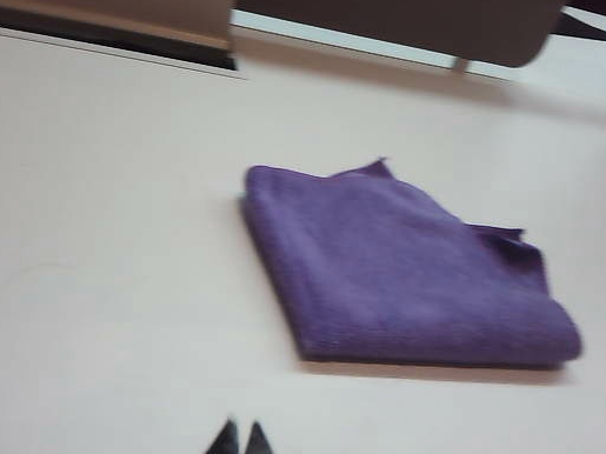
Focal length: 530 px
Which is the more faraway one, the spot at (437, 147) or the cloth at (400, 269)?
the spot at (437, 147)
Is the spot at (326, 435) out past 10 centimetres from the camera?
yes
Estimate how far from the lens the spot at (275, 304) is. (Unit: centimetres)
~29 centimetres
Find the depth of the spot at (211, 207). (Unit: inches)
~14 inches
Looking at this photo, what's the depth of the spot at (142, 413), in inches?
~9 inches
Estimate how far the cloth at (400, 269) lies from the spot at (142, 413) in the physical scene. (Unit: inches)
~7 inches
